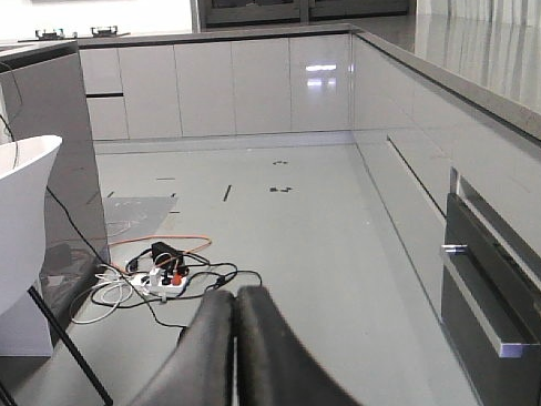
Based on this photo, what's the distance between the point at 371,322 and the point at 40,98, in centimetres? Round it. Answer in JSON. Answer: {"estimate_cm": 124}
Between the point at 97,346 and the point at 278,401, how far is it, in centimetres? Round it. Answer in JSON. Answer: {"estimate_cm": 185}
The point at 416,232 from the point at 242,173, distance, in centimetres? Round it. Answer in JSON. Answer: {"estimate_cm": 133}
From where this photo was taken, how far away is the point at 278,401, in centimetres? Round it. Answer in JSON. Answer: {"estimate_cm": 8}
